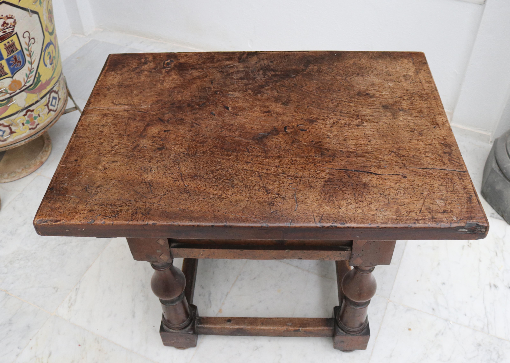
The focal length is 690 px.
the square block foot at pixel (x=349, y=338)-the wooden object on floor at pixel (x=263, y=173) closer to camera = The wooden object on floor
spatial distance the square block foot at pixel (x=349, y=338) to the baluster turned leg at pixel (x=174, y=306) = 1.3 feet
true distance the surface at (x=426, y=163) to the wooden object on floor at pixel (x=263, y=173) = 1.0 feet
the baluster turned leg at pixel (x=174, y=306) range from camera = 4.9 feet
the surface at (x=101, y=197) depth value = 4.2 feet
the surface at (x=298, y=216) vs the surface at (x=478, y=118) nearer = The surface at (x=298, y=216)
